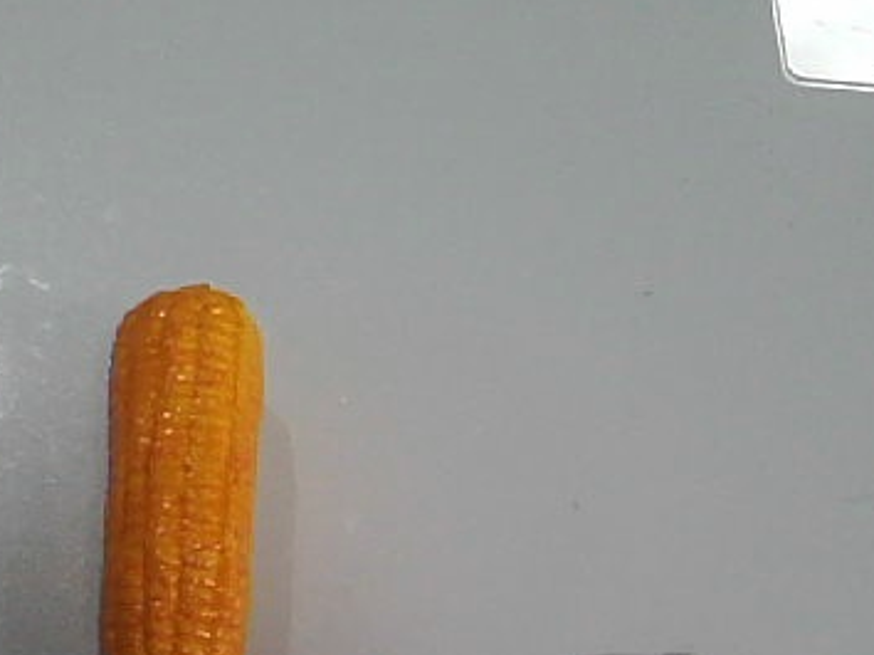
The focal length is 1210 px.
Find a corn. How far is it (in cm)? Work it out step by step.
Pixel: (183, 517)
Opposite edges: (104, 526), (252, 531)
Size in pixels = √((252 − 104)² + (531 − 526)²) = 148 px
True size ≈ 4.0 cm
Depth = focal length × true size / size in pixels = 1210 × 4.0 / 148 = 32.7 cm
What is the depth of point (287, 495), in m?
0.370
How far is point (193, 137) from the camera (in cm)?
43.5
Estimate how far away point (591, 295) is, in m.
0.412
